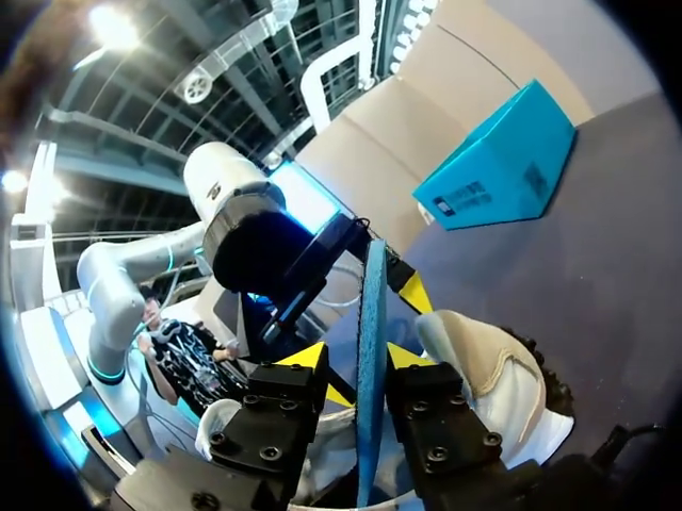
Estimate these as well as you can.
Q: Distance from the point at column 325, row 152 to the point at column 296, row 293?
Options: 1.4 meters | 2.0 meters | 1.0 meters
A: 2.0 meters
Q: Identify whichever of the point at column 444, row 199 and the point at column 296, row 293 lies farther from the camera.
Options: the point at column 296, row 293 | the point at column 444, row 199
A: the point at column 444, row 199
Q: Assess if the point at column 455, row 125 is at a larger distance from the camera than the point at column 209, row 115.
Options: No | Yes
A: No
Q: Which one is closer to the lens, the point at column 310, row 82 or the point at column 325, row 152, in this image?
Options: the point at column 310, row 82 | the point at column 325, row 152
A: the point at column 325, row 152
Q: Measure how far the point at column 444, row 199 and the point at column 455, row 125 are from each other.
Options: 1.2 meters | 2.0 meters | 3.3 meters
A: 2.0 meters
